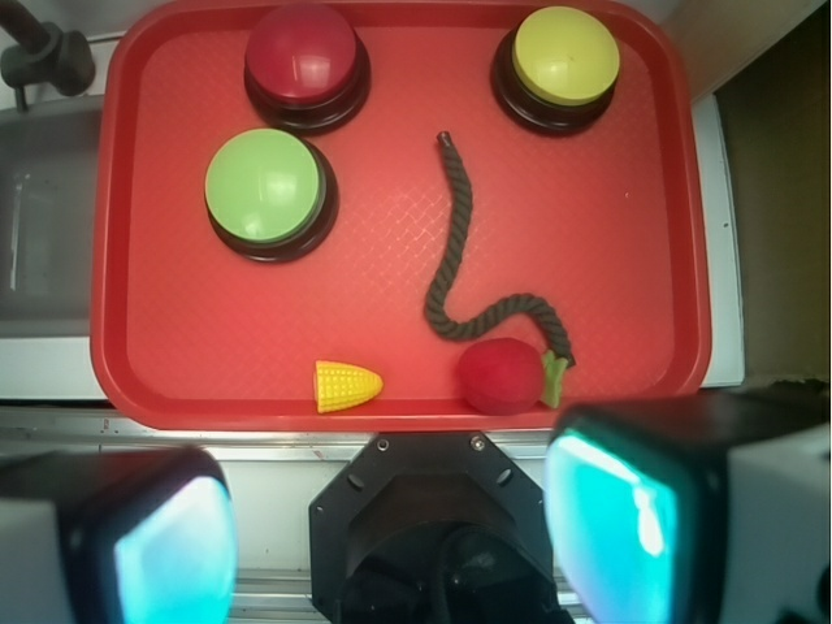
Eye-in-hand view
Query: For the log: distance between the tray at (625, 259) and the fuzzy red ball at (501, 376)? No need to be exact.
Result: Approx. 131 mm.
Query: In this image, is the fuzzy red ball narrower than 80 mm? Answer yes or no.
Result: Yes.
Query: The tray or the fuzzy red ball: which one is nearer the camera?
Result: The fuzzy red ball.
